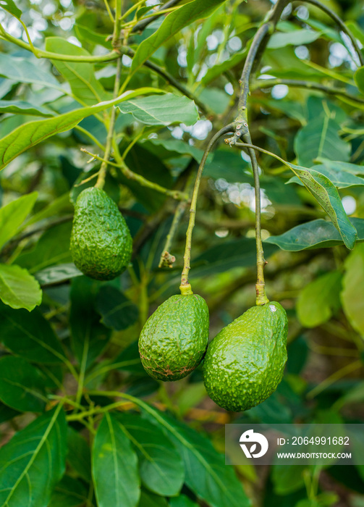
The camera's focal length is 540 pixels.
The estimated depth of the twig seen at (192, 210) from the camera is 47.2 cm.
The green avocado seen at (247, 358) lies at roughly 45.2 cm from the camera.
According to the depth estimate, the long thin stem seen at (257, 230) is 46.7 cm from the camera.
